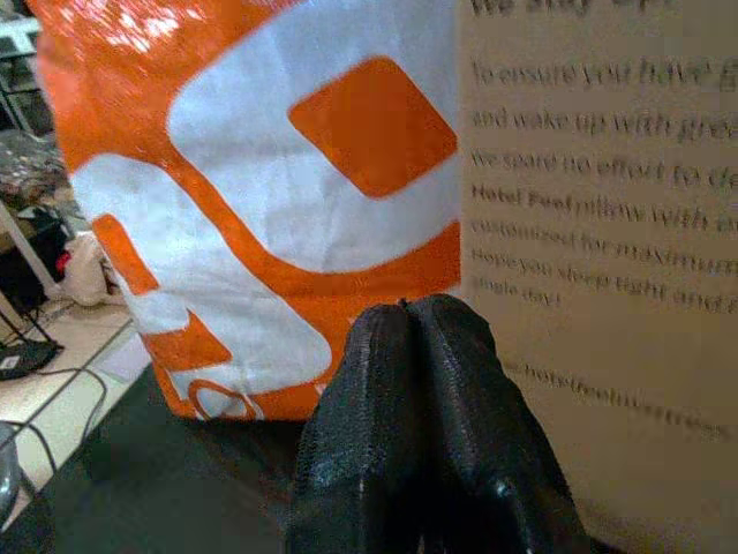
<question>Estimate the real-world distance between the spot at (533, 305) and the spot at (321, 245). [cm]</question>
<answer>10.7 centimetres</answer>
<question>Could you check which is nearer to the camera, the spot at (321, 245) or the spot at (710, 339)?</question>
<answer>The spot at (710, 339)</answer>
<question>What distance separates the spot at (404, 236) from the spot at (596, 62) in cm?</question>
<answer>11.5 centimetres</answer>
<question>I need to know if the spot at (692, 309) is closer than 10 centimetres to the camera. Reply YES or NO.</question>
<answer>NO</answer>
